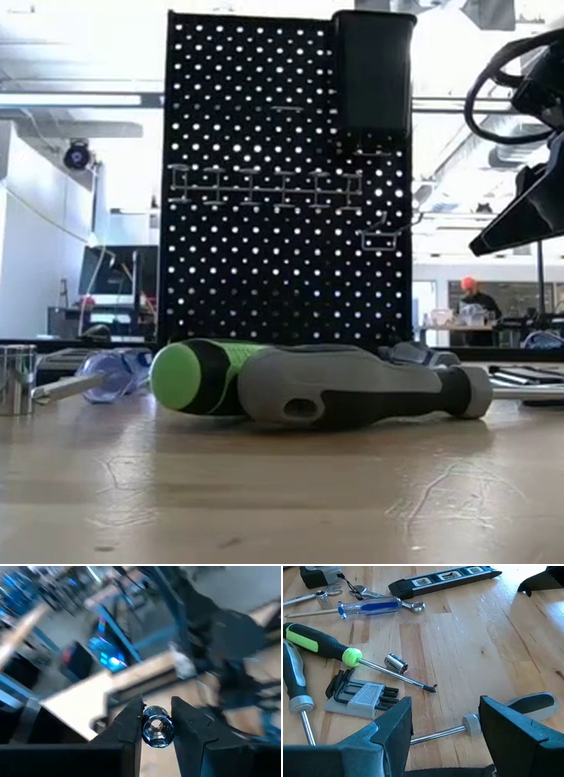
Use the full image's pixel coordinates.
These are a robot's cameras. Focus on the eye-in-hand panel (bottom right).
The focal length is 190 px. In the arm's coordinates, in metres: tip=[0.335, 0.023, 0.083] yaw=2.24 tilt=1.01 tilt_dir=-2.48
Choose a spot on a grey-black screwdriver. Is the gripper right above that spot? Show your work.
Grey-black screwdriver: at (291, 677)
Where the gripper would land: (438, 749)
Error right in the image ≈ -0.158 m
Error up in the image ≈ 0.063 m
Image right, in the arm's axes = (cos(yaw), sin(yaw)) = (cos(2.24), sin(2.24)) = (-0.620, 0.784)
Image up, in the arm's axes = (-sin(yaw), cos(yaw)) = (-0.784, -0.620)
Move = error right × image right + error up × image up = -0.158 × (-0.620, 0.784) + 0.063 × (-0.784, -0.620) = (0.049, -0.163) m
New position = tip + move = (0.335, 0.023) + (0.049, -0.163) = (0.384, -0.140) m
Length of the move = √(0.049² + (-0.163)²) = 0.170 m
Lined up (within 0.02 m)? 0.170 ≥ 0.02, so no
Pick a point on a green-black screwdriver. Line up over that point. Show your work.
Green-black screwdriver: at (320, 642)
Where the gripper would land: (438, 749)
Error right in the image ≈ -0.141 m
Error up in the image ≈ 0.113 m
Image right, in the arm's axes = (cos(yaw), sin(yaw)) = (cos(2.24), sin(2.24)) = (-0.620, 0.784)
Image up, in the arm's axes = (-sin(yaw), cos(yaw)) = (-0.784, -0.620)
Move = error right × image right + error up × image up = -0.141 × (-0.620, 0.784) + 0.113 × (-0.784, -0.620) = (-0.001, -0.181) m
New position = tip + move = (0.335, 0.023) + (-0.001, -0.181) = (0.334, -0.158) m
Length of the move = √((-0.001)² + (-0.181)²) = 0.181 m
Lined up before moving (within 0.02 m)? 0.181 ≥ 0.02, so no
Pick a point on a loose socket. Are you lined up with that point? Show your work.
Loose socket: at (395, 662)
Where the gripper would land: (438, 749)
Error right in the image ≈ -0.050 m
Error up in the image ≈ 0.095 m
Image right, in the arm's axes = (cos(yaw), sin(yaw)) = (cos(2.24), sin(2.24)) = (-0.620, 0.784)
Image up, in the arm's axes = (-sin(yaw), cos(yaw)) = (-0.784, -0.620)
Move = error right × image right + error up × image up = -0.050 × (-0.620, 0.784) + 0.095 × (-0.784, -0.620) = (-0.043, -0.098) m
New position = tip + move = (0.335, 0.023) + (-0.043, -0.098) = (0.292, -0.075) m
Length of the move = √((-0.043)² + (-0.098)²) = 0.107 m
Lined up (within 0.02 m)? 0.107 ≥ 0.02, so no
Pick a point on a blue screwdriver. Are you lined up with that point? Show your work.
Blue screwdriver: at (370, 606)
Where the gripper would land: (438, 749)
Error right in the image ≈ -0.100 m
Error up in the image ≈ 0.202 m
Image right, in the arm's axes = (cos(yaw), sin(yaw)) = (cos(2.24), sin(2.24)) = (-0.620, 0.784)
Image up, in the arm's axes = (-sin(yaw), cos(yaw)) = (-0.784, -0.620)
Move = error right × image right + error up × image up = -0.100 × (-0.620, 0.784) + 0.202 × (-0.784, -0.620) = (-0.096, -0.204) m
New position = tip + move = (0.335, 0.023) + (-0.096, -0.204) = (0.239, -0.181) m
Length of the move = √((-0.096)² + (-0.204)²) = 0.225 m
Lined up (within 0.02 m)? 0.225 ≥ 0.02, so no
